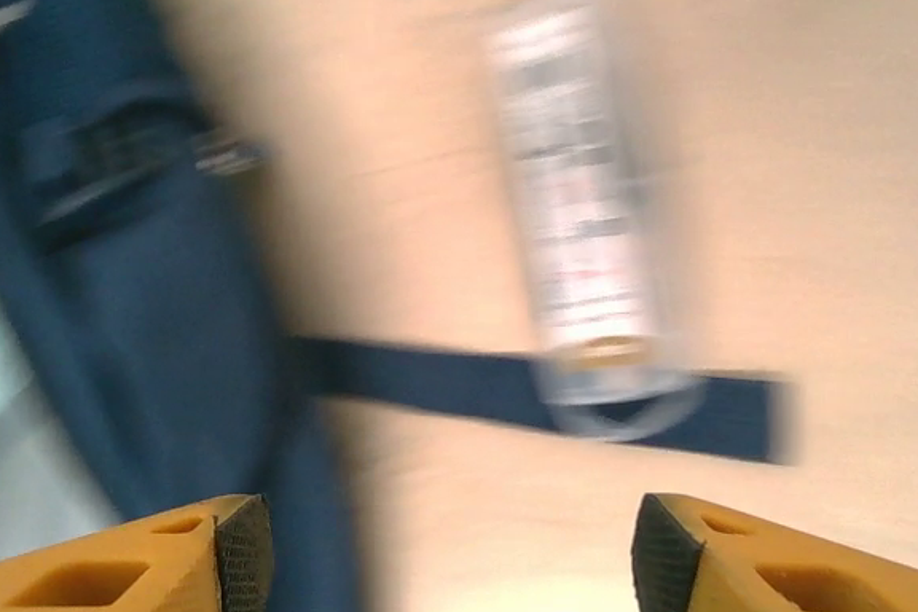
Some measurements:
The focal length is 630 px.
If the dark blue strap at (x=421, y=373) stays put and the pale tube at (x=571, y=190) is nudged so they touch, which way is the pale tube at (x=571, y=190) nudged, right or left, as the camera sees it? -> Left.
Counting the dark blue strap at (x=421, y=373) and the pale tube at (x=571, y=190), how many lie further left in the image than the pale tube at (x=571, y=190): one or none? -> One.
